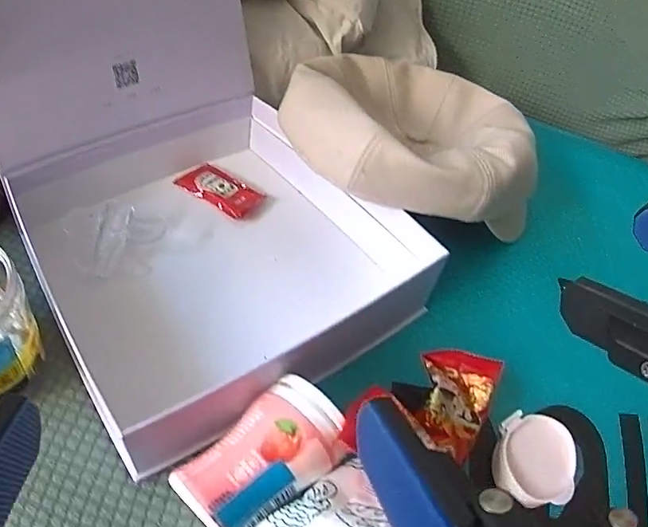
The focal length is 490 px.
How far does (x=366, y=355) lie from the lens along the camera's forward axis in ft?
1.018

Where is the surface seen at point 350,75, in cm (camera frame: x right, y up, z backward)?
(2.8, 15.6, -39.2)

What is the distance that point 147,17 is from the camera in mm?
312

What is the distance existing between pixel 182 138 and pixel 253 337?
0.179 m

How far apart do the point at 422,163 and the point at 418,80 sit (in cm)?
18.5

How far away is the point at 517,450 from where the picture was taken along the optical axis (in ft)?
0.878

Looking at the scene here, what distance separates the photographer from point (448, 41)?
23.07 inches

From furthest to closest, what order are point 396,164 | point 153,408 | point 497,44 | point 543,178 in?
point 497,44 > point 543,178 > point 396,164 > point 153,408

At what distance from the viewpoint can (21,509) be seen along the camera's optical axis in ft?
0.653

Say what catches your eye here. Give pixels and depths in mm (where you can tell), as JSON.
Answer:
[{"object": "open white gift box", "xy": [216, 308], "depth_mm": 310}, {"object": "pink lid", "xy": [533, 461], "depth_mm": 264}, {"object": "beige cap", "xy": [416, 149]}, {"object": "pink strawberry tub", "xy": [257, 461], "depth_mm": 207}, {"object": "red ketchup packet", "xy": [221, 193], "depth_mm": 376}]

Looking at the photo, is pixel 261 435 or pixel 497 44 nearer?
pixel 261 435

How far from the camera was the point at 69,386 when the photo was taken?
25.6cm

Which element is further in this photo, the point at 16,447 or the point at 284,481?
the point at 284,481

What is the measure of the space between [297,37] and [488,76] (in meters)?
0.318

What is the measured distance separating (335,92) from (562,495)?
0.293m

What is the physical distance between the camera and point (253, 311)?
12.40 inches

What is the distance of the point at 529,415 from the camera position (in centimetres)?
28.1

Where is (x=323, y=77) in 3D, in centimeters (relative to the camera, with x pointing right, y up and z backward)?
(0.4, 12.9, -32.7)
